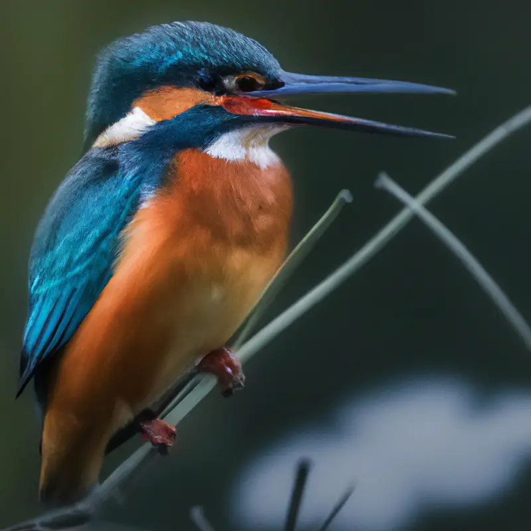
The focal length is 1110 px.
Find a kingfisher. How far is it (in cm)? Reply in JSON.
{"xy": [163, 234], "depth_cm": 23.4}
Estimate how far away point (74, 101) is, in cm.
25.5
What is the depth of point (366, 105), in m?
0.245
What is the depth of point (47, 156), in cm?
25.4
